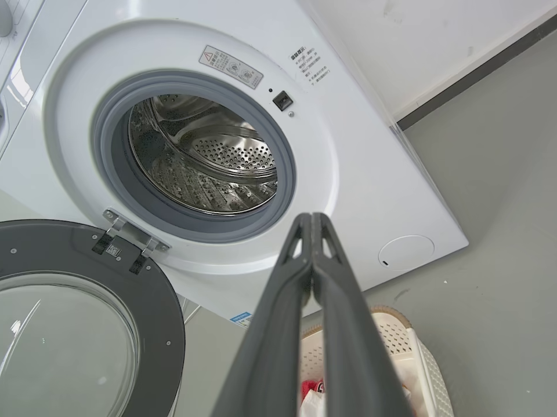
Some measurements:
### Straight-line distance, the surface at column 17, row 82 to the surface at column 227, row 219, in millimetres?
401 millimetres

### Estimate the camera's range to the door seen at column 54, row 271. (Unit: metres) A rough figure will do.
0.50 metres

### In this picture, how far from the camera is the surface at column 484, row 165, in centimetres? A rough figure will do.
67 centimetres

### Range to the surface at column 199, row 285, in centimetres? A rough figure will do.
70 centimetres

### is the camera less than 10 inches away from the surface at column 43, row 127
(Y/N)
N

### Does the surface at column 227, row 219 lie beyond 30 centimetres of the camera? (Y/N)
Y

